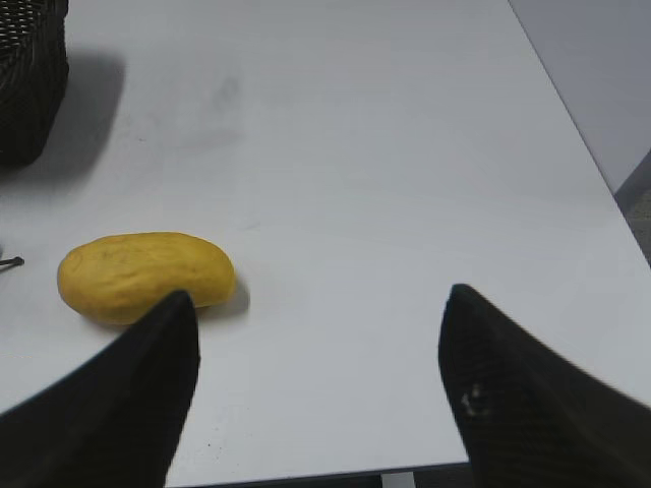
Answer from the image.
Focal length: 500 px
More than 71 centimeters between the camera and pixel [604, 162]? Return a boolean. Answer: false
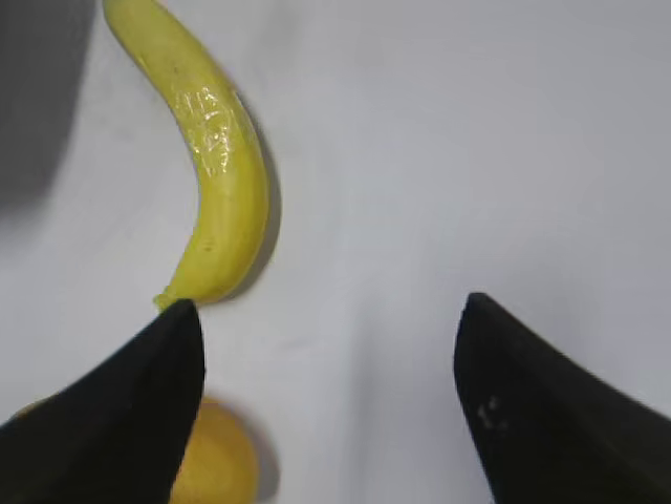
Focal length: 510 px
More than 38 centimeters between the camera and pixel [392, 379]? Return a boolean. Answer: false
